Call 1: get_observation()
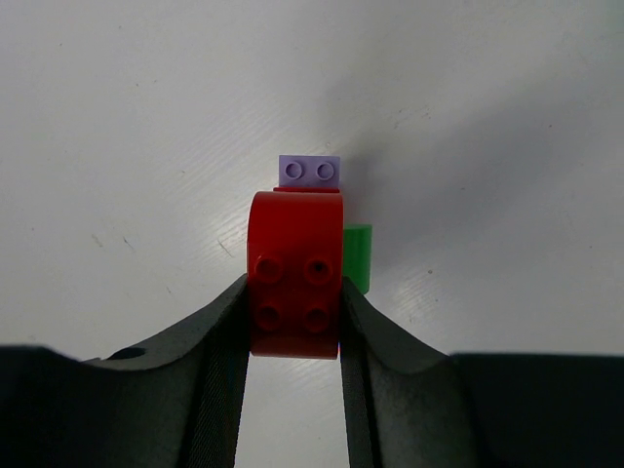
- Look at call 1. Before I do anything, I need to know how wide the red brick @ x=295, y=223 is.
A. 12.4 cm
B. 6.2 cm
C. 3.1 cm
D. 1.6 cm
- C
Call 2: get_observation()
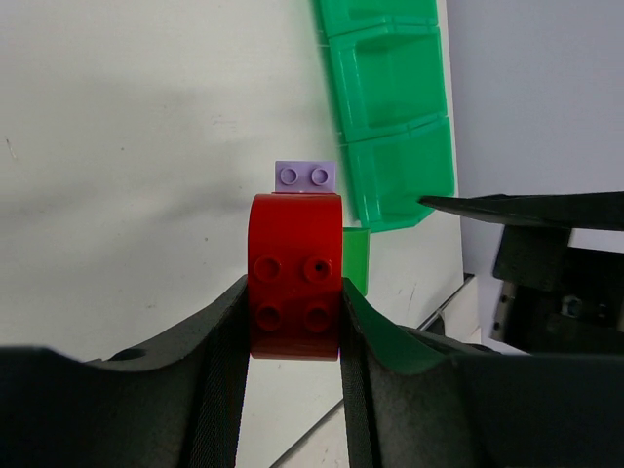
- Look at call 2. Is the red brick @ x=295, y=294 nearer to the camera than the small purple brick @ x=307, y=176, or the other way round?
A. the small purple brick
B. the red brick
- B
